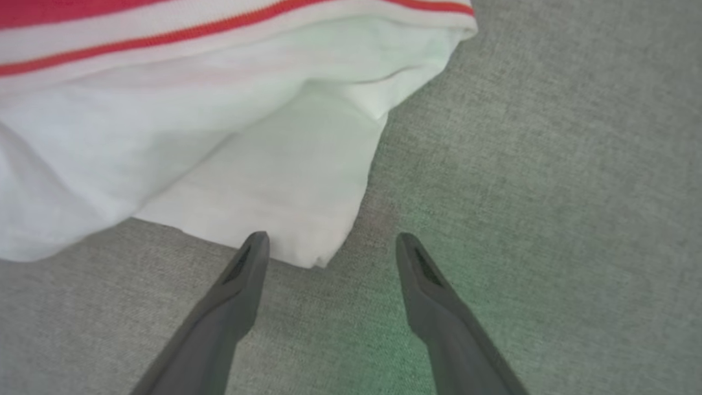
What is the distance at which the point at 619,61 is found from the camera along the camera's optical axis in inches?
4.97

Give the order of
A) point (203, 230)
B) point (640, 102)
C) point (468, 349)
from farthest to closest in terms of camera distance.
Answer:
point (640, 102)
point (203, 230)
point (468, 349)

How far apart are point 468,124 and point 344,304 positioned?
0.259 ft

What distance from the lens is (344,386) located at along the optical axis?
121 mm

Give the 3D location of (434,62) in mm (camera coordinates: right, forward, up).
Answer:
(26, 101, 42)

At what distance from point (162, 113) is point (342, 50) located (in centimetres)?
5.0

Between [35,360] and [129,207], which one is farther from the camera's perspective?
[35,360]

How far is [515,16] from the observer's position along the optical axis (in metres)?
0.121

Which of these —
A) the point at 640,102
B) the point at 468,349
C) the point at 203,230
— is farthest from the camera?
the point at 640,102

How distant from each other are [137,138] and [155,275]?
5.9 cm

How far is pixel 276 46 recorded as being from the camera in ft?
0.269

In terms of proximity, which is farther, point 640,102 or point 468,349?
point 640,102

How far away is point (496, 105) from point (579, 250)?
63mm

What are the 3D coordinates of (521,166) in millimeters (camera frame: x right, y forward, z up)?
(62, 122, 11)

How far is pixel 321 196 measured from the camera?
0.105 meters

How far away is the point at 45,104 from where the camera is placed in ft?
0.229

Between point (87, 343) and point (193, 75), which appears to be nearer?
point (193, 75)

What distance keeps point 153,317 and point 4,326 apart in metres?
0.059

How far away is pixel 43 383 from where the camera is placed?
11.3cm

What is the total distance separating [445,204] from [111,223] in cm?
10.6

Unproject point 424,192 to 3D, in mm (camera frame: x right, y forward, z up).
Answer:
(26, 118, 2)

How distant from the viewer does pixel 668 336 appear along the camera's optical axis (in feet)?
0.436

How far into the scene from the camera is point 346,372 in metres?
0.121
